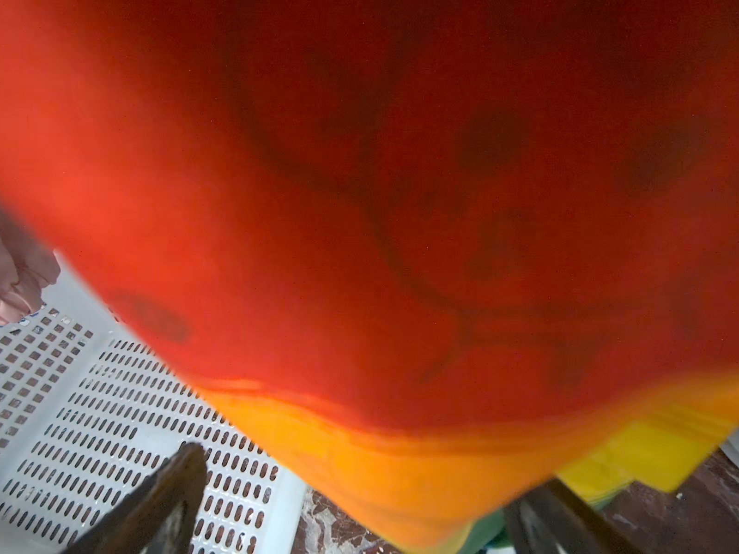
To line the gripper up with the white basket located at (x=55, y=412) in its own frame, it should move 12.4 inches to the left and 7.1 inches down.
